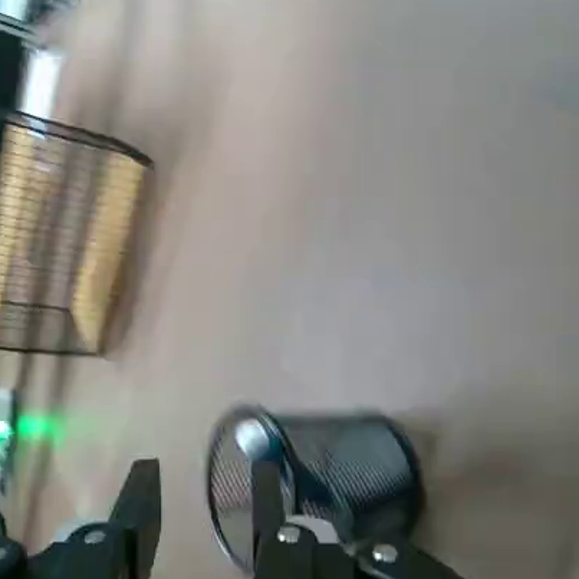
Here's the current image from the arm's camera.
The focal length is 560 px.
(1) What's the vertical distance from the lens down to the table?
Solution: It's 0.273 m up.
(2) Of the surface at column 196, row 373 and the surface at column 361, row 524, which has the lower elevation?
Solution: The surface at column 196, row 373 is lower.
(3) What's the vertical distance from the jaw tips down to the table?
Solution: I'd estimate 0.191 m.
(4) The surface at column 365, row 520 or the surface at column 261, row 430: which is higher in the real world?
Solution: The surface at column 261, row 430 is higher.
